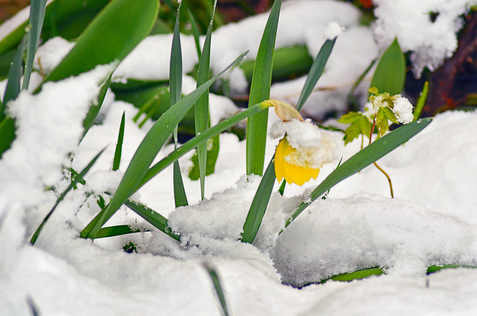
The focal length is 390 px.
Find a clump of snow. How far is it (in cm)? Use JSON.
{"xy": [306, 142], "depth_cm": 22.3}
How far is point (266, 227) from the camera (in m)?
0.300
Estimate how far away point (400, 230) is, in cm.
29.9
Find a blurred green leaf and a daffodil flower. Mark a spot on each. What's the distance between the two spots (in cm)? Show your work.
Blurred green leaf: at (364, 159), depth: about 25.9 cm
Daffodil flower: at (299, 145), depth: about 22.6 cm
Difference across the image: about 4.9 cm
Depth difference = 25.9 - 22.6 = 3.3 cm
Distance = sqrt(difference across the image^2 + depth difference^2) = sqrt(4.9^2 + 3.3^2) = 5.9 cm
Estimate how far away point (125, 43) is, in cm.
23.3
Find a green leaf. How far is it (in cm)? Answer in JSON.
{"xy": [150, 152], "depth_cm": 24.0}
